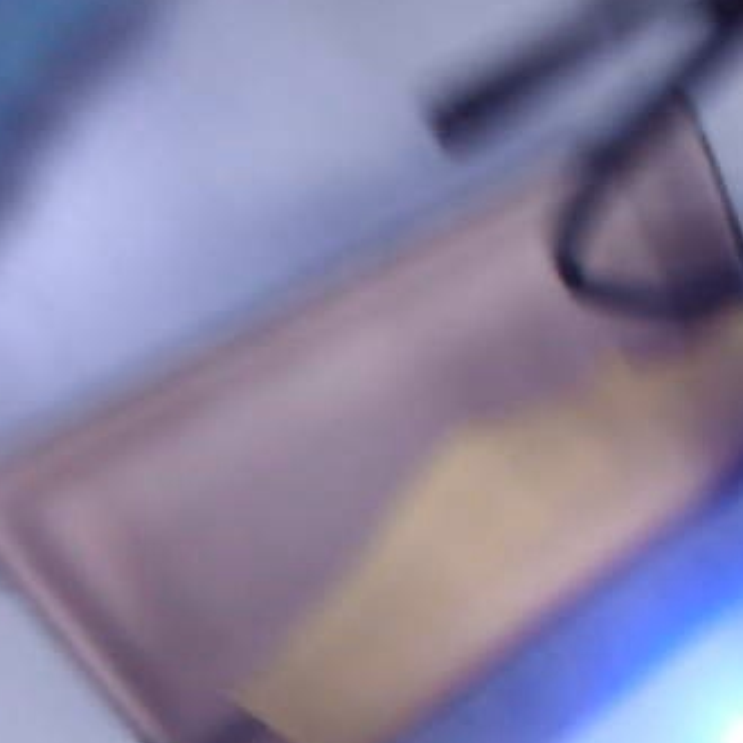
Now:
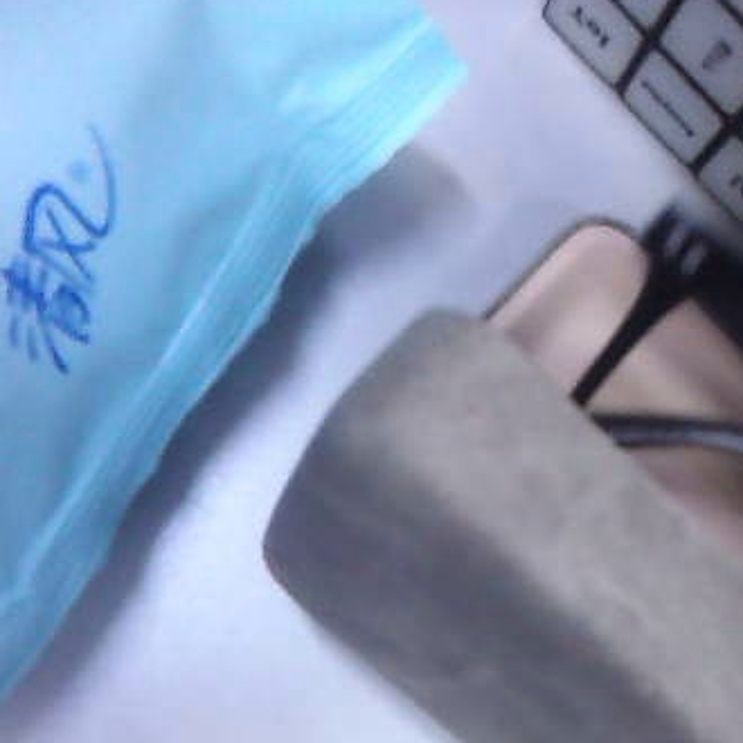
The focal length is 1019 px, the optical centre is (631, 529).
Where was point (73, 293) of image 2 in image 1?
out of view
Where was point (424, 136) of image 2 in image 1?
out of view
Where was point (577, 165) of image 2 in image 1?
out of view
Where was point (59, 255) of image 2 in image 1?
out of view
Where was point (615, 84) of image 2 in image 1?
out of view
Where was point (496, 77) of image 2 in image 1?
out of view
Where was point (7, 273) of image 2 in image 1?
out of view
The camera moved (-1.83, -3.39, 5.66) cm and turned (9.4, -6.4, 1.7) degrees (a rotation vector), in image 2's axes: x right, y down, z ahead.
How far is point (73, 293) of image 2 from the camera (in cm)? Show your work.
In image 1: out of view, so can't triangulate
Depth ≈ 12.0 cm
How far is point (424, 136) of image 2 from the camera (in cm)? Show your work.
In image 1: out of view, so can't triangulate
Depth ≈ 17.3 cm
